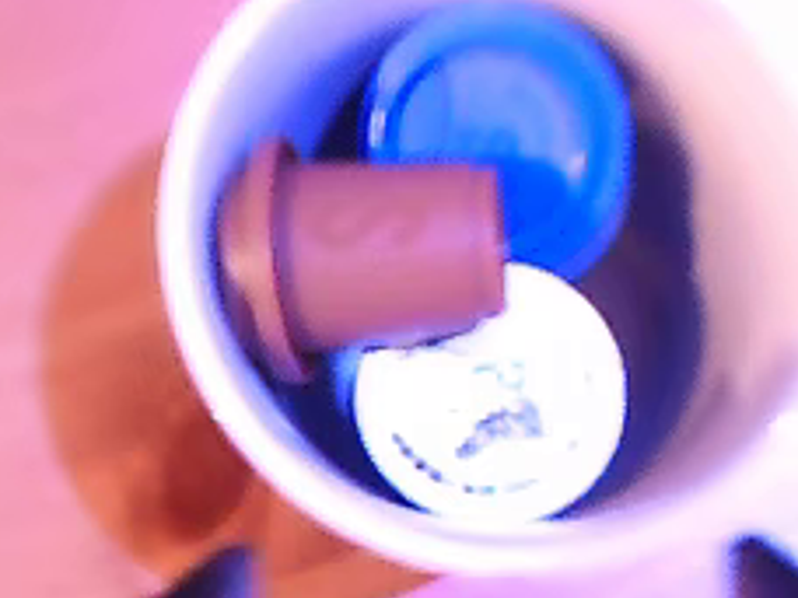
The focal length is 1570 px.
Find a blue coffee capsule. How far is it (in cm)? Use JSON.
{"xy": [495, 85], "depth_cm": 20.8}
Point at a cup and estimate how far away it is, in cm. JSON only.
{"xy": [712, 36], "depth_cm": 20.0}
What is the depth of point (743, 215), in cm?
21.6
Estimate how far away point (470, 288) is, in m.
0.196
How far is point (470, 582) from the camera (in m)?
0.257
